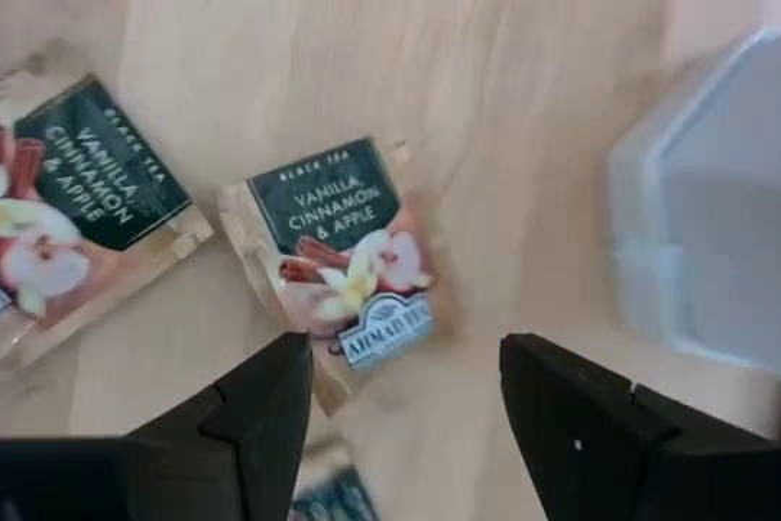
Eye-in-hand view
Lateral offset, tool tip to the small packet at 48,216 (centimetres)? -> left 9.4
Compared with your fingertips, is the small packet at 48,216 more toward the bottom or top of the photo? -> top
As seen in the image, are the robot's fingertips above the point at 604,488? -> yes
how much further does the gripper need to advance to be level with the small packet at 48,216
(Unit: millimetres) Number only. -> 24
